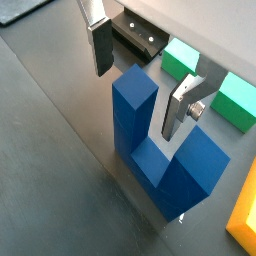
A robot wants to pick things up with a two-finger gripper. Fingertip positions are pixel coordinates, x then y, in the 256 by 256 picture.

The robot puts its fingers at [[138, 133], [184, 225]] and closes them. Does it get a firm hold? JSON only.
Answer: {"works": false, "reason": "finger_hits_object"}

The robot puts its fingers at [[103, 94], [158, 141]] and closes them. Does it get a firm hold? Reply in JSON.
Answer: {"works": true}

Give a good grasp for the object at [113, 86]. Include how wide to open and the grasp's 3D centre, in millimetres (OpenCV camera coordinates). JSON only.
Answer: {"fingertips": [[94, 130], [173, 114]], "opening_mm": 82, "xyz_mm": [10, -4, 159]}

